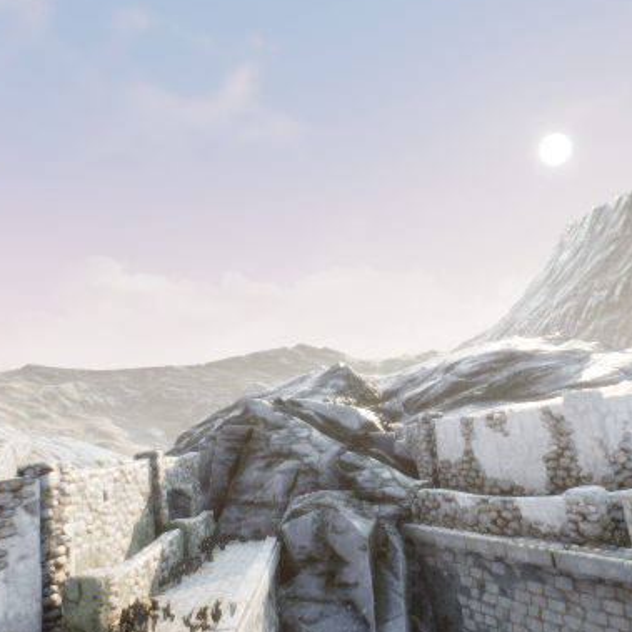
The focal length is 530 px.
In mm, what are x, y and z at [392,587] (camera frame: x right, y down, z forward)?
(2203, 7684, 14736)

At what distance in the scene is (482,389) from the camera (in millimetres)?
26071

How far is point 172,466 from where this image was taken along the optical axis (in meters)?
18.2

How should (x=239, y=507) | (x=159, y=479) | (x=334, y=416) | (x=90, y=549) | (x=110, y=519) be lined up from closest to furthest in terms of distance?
(x=90, y=549), (x=110, y=519), (x=159, y=479), (x=239, y=507), (x=334, y=416)

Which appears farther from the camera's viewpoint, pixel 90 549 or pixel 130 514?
pixel 130 514

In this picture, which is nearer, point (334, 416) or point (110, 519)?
point (110, 519)

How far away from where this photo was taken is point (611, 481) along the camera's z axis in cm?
1133

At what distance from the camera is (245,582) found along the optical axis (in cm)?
1164

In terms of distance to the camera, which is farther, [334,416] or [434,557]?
[334,416]

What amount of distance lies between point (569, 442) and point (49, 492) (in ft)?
36.0

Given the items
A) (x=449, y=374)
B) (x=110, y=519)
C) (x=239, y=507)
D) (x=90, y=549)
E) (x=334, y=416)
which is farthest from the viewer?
(x=449, y=374)

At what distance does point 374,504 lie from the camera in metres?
16.8

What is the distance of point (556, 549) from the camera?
11.0 metres

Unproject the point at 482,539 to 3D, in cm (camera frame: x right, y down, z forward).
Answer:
(419, 561, 1293)

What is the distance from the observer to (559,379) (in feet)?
84.1

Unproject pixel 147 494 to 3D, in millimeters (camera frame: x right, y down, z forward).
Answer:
(-4691, 5108, 15383)

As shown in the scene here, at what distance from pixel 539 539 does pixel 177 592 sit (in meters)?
8.29

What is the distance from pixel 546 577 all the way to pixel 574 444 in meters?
2.99

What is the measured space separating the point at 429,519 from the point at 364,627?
340 centimetres

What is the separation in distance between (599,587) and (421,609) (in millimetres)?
6014

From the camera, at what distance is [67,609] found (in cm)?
947

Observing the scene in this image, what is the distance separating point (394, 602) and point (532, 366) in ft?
54.1

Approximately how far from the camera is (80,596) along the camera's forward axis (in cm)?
945
